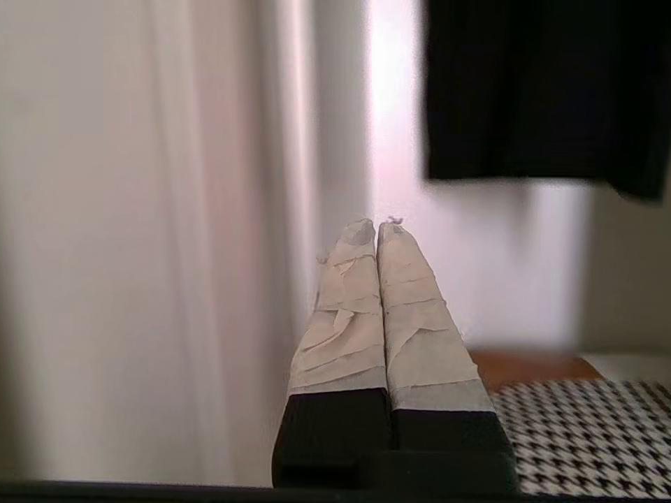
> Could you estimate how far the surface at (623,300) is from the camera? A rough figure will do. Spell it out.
eight hundred two millimetres
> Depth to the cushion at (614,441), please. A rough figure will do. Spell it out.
five hundred fifty millimetres
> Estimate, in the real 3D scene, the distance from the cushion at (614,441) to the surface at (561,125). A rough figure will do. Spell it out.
four hundred fifteen millimetres
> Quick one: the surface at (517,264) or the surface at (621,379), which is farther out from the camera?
the surface at (517,264)
